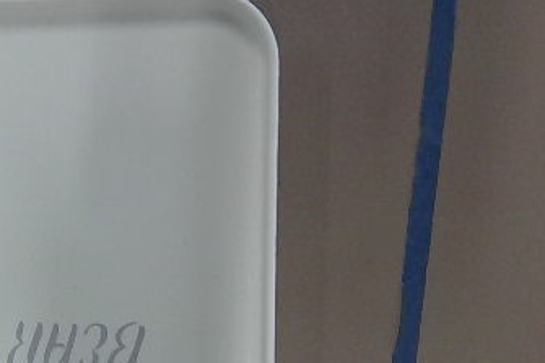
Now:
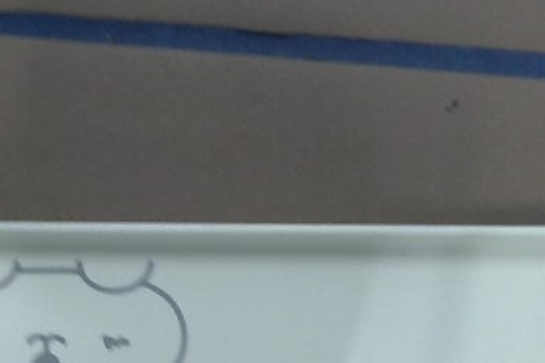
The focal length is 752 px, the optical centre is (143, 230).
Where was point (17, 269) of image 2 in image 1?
out of view
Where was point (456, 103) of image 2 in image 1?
out of view
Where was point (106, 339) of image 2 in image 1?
out of view
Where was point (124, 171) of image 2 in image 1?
out of view
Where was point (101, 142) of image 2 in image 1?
out of view
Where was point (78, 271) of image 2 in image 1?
out of view
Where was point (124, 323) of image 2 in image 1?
out of view
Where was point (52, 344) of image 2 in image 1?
out of view
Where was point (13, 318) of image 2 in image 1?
out of view
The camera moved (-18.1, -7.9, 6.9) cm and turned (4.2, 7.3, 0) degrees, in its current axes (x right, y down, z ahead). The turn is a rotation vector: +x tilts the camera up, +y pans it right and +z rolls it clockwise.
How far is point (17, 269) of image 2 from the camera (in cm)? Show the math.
In image 1: out of view, so can't triangulate
Estimated depth ~ 27.9 cm
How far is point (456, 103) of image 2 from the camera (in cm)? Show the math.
In image 1: out of view, so can't triangulate
Estimated depth ~ 27.7 cm
